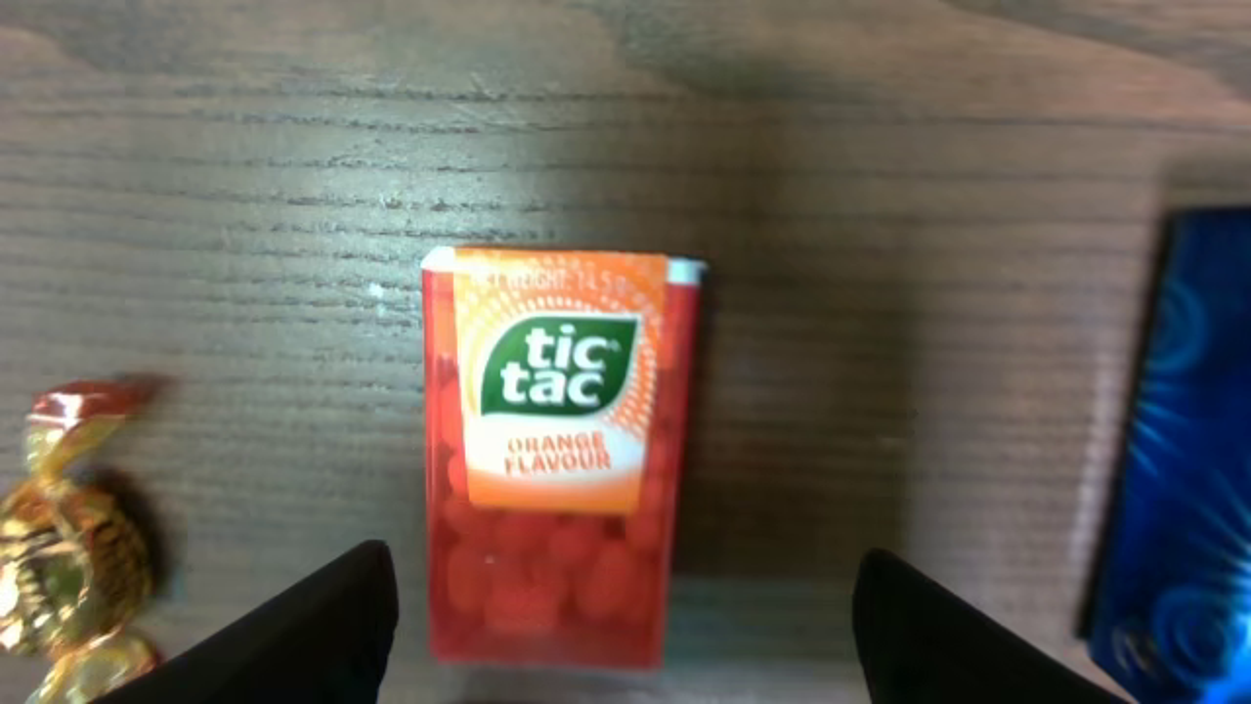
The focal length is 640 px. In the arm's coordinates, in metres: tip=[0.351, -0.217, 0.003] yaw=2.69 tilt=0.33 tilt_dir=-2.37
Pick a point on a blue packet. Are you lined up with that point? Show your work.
Blue packet: at (1169, 622)
Where the gripper would land: (613, 588)
Offset right in the picture ≈ 0.081 m
Offset up in the picture ≈ -0.003 m
Picture right, in the arm's axes = (cos(yaw), sin(yaw)) = (cos(2.69), sin(2.69)) = (-0.900, 0.436)
Picture up, in the arm's axes = (-sin(yaw), cos(yaw)) = (-0.436, -0.900)
Move = offset right * picture right + offset up * picture up = 0.081 * (-0.900, 0.436) + (-0.003) * (-0.436, -0.900) = (-0.072, 0.038) m
Goal = tip + move = (0.351, -0.217) + (-0.072, 0.038) = (0.279, -0.179) m
Length of the move = sqrt((-0.072)^2 + 0.038^2) = 0.081 m
Lined up (within 0.02 m)? 0.081 >= 0.02, so no
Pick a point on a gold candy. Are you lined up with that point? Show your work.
Gold candy: at (75, 566)
Where the gripper would land: (613, 588)
Offset right in the picture ≈ -0.081 m
Offset up in the picture ≈ 0.003 m
Picture right, in the arm's axes = (cos(yaw), sin(yaw)) = (cos(2.69), sin(2.69)) = (-0.900, 0.436)
Picture up, in the arm's axes = (-sin(yaw), cos(yaw)) = (-0.436, -0.900)
Move = offset right * picture right + offset up * picture up = -0.081 * (-0.900, 0.436) + 0.003 * (-0.436, -0.900) = (0.072, -0.038) m
Goal = tip + move = (0.351, -0.217) + (0.072, -0.038) = (0.423, -0.255) m
Length of the move = sqrt(0.072^2 + (-0.038)^2) = 0.081 m
Lined up (within 0.02 m)? 0.081 >= 0.02, so no
